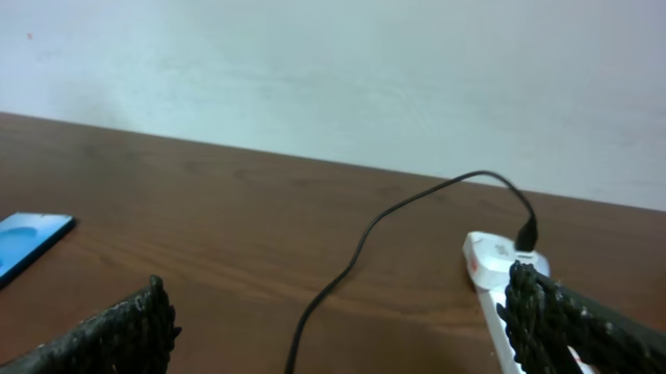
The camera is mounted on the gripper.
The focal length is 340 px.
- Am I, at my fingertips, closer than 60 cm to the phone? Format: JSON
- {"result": true}
